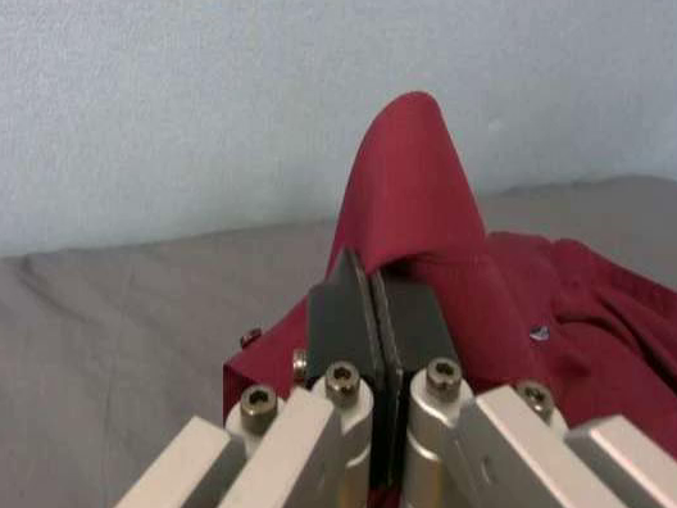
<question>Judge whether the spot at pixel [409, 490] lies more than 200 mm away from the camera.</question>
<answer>no</answer>
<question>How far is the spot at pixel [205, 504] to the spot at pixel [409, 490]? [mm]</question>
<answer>51 mm</answer>
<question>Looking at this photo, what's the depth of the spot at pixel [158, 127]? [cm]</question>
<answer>38.0 cm</answer>
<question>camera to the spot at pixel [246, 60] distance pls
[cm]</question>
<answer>36.7 cm</answer>
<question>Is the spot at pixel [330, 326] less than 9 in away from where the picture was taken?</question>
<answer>yes</answer>
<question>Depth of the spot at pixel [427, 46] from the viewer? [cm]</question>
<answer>40.2 cm</answer>
